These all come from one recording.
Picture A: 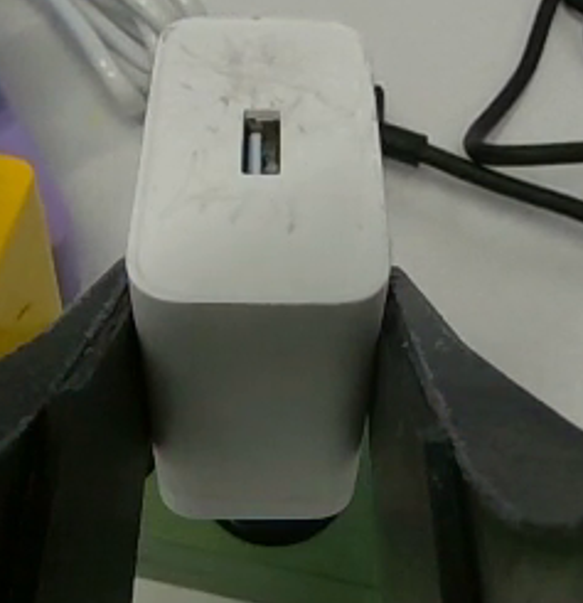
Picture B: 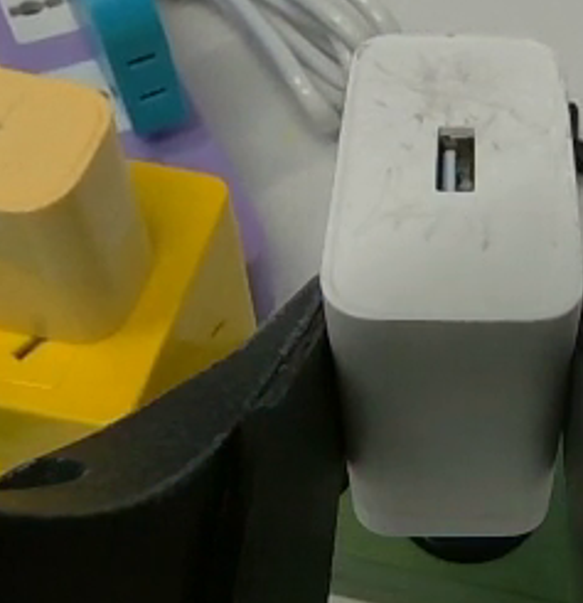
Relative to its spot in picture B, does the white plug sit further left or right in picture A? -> Left
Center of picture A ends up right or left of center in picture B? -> Right
